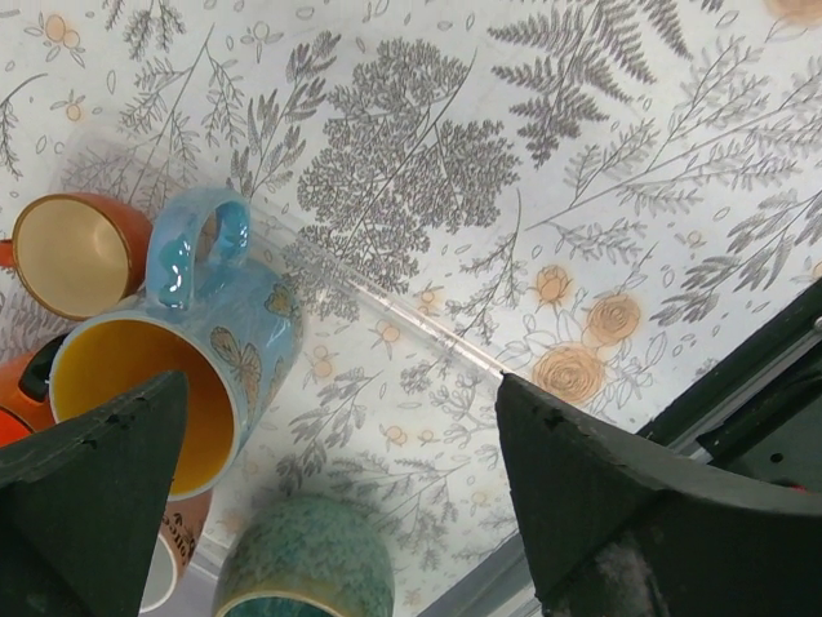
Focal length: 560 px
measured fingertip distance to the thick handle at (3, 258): 23 centimeters
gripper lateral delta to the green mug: 2 centimeters left
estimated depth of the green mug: 30 centimeters
